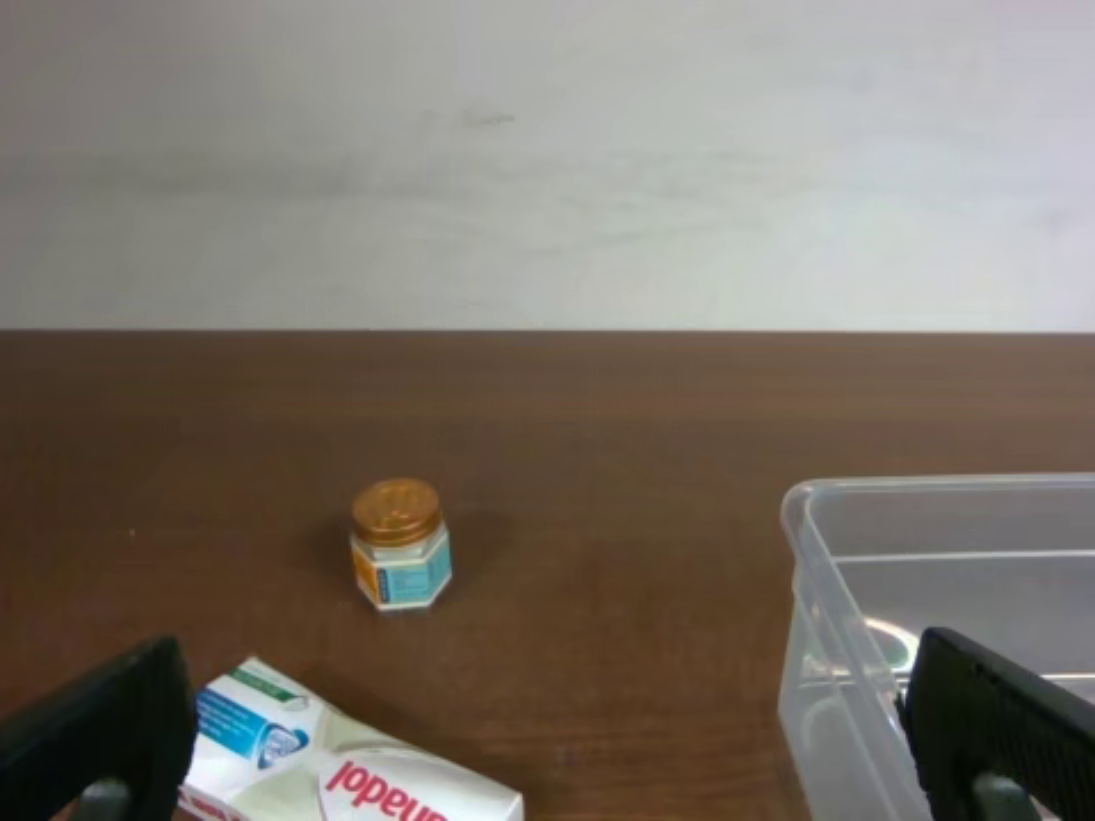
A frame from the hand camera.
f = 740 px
Not the length, the width: how wide is the jar at column 400, row 532? A rough figure will do.
4 cm.
I want to know how far the jar at column 400, row 532 is from the camera. A rough figure will do.
32 cm.
How far apart, point to point, are the jar at column 400, row 532 and the white toothpaste box at column 293, row 762? A rough figure will do.
11 cm.
